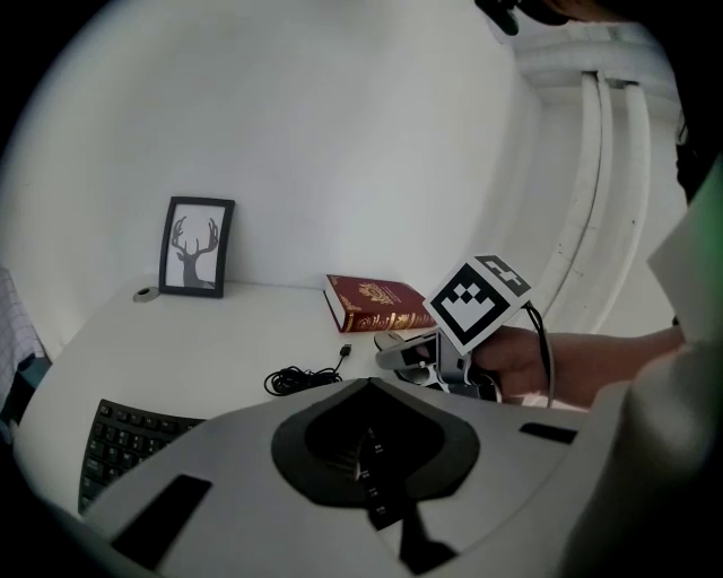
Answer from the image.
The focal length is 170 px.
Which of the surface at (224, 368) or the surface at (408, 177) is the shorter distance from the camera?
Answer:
surface at (224, 368)
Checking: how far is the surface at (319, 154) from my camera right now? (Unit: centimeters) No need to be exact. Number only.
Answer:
30
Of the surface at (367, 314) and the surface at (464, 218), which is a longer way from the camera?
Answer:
surface at (464, 218)
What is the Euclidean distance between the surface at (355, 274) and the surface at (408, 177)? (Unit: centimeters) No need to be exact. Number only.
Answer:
30
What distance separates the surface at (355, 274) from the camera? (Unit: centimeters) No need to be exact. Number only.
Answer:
48
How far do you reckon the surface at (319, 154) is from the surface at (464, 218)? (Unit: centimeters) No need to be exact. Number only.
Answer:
50
